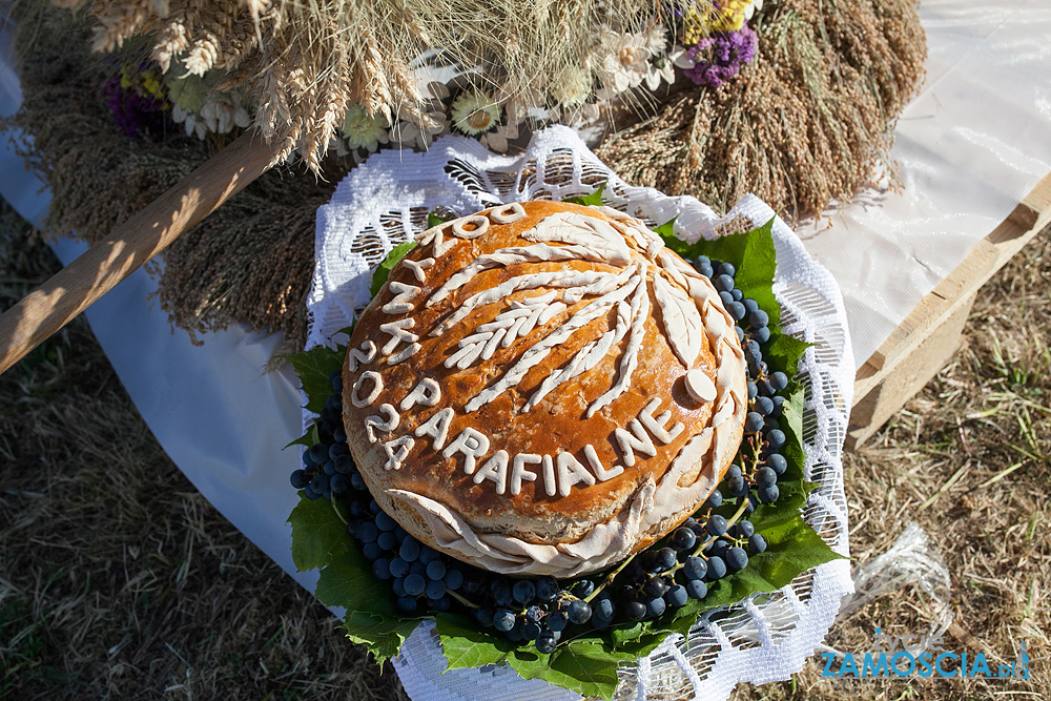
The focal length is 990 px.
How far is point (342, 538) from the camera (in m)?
0.774
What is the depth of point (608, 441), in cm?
68.2
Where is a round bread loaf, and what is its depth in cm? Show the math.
Pixel: (542, 388)
Edge pixels: (344, 404), (744, 372)
Size in the image = sqrt((744 - 344)^2 + (404 - 372)^2) = 401 px
Physical size ≈ 28.2 cm
Distance from the camera = focal length * physical size / size in the image = 990 * 28.2 / 401 = 69.6 cm
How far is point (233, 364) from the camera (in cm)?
100.6
